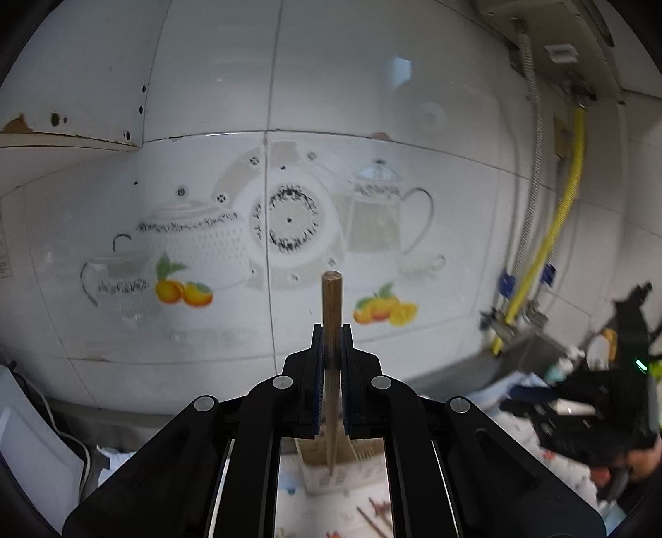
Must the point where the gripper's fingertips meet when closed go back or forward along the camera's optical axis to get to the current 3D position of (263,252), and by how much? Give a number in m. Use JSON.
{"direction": "forward", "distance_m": 0.117}

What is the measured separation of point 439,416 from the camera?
0.217 ft

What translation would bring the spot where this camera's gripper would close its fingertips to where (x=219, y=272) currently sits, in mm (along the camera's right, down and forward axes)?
(-114, -30, 109)

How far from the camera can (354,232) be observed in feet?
0.890

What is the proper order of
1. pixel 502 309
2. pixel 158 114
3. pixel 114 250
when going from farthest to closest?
pixel 502 309 > pixel 114 250 > pixel 158 114

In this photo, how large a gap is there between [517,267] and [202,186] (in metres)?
0.455

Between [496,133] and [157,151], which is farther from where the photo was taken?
[496,133]

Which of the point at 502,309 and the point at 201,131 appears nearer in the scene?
the point at 201,131

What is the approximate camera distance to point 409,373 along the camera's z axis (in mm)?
398

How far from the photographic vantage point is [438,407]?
0.068 metres

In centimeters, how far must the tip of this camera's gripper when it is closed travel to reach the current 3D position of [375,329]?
21.5

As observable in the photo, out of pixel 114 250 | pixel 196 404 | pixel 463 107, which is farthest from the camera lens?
pixel 463 107

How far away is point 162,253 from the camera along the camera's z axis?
0.698 feet

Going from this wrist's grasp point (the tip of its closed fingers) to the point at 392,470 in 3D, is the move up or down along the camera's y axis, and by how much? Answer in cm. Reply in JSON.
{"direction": "down", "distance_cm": 1.7}

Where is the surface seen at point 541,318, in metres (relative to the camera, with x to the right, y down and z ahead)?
(0.435, 0.107, 0.392)

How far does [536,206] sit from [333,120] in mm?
419

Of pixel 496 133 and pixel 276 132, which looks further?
pixel 496 133

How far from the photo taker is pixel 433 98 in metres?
0.240

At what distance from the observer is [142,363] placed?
0.242m

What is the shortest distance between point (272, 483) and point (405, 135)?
30.0 centimetres

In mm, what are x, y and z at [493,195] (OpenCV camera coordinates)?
(243, -108, 321)

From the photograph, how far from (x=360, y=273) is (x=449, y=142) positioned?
20.0 cm

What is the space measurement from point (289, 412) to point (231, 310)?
0.211m

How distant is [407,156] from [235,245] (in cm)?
20.7

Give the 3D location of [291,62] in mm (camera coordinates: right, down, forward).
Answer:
(-40, -197, 185)

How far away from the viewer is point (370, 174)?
253 mm

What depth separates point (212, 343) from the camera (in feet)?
0.868
